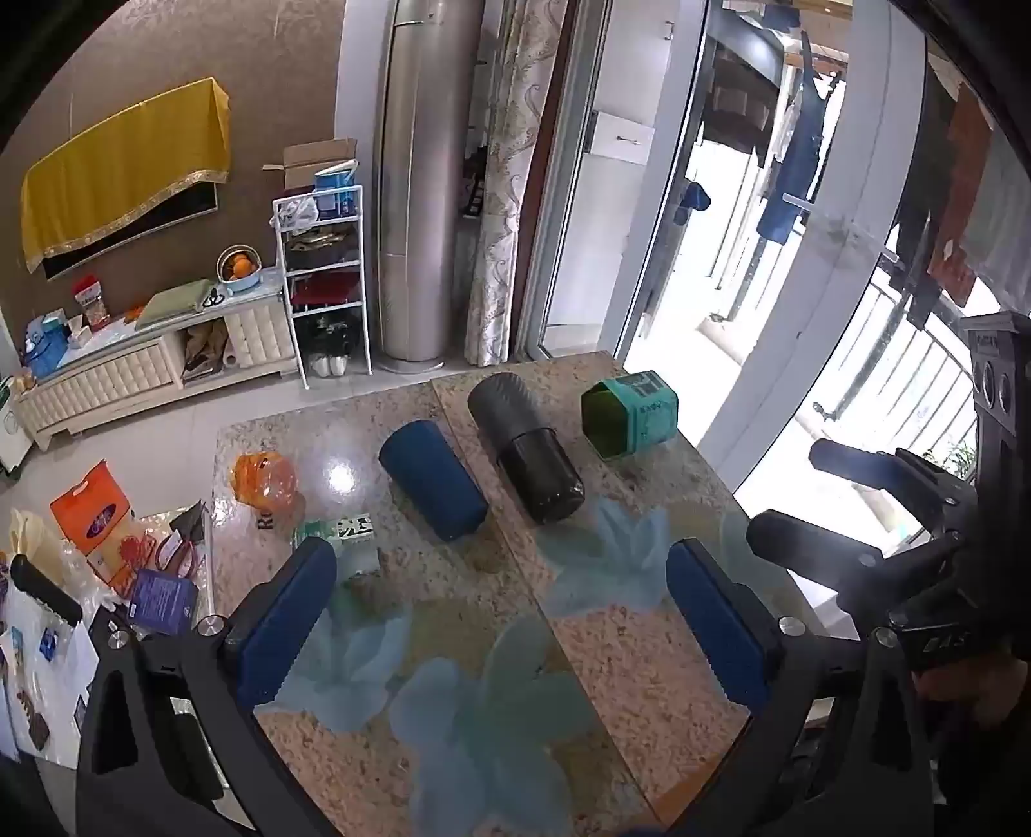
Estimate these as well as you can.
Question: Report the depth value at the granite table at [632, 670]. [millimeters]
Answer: 322 mm

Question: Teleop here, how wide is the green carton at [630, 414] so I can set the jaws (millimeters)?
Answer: 93 mm

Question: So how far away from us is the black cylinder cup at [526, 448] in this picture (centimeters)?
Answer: 42.0 cm

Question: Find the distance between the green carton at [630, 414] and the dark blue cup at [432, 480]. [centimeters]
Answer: 23.4 cm

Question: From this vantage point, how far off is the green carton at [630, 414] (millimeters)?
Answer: 442 mm

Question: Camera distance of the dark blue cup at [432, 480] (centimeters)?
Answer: 38.2 cm

